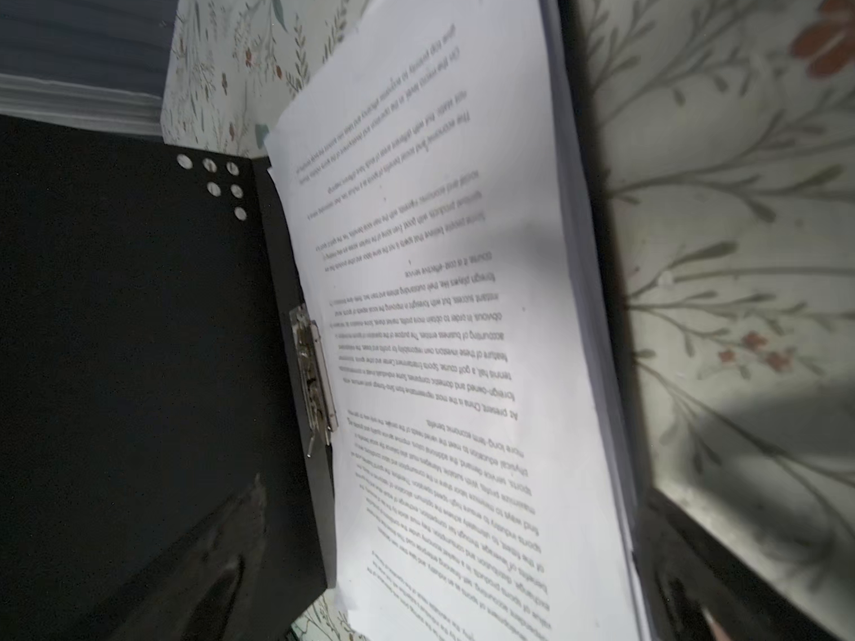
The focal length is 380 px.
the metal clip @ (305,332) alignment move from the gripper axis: 0.094 m to the left and 0.048 m down
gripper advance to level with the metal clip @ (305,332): 0.155 m
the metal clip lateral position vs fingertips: 0.094 m to the left
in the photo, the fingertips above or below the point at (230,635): above
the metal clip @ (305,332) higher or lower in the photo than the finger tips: higher
